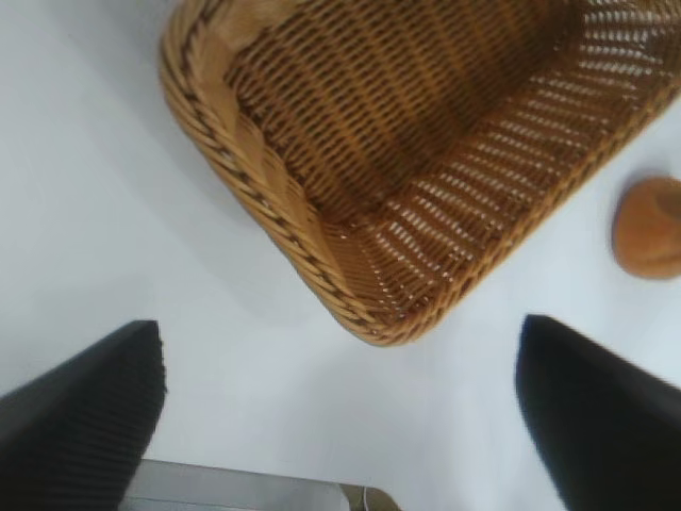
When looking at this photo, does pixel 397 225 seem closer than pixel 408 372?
Yes

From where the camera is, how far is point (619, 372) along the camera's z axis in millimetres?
93

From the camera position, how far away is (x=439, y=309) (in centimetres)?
29.6

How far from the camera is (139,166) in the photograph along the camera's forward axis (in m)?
0.296

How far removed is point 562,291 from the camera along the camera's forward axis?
50.3cm

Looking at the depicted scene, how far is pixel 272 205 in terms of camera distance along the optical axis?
240mm

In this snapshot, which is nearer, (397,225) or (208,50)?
(208,50)

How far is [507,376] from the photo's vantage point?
0.503 meters

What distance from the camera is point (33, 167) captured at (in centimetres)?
27.6

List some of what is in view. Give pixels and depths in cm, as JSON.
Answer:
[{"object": "orange", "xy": [648, 227], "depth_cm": 48.7}]

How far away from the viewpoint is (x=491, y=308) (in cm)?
46.8

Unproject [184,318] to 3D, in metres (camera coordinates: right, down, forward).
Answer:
(-0.097, 0.047, 0.330)

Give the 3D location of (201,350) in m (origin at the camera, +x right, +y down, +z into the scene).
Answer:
(-0.090, 0.068, 0.343)

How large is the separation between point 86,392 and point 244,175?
0.152 metres

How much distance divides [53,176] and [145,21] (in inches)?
3.57

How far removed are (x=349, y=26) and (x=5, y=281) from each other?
231mm

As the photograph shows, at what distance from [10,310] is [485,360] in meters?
0.362
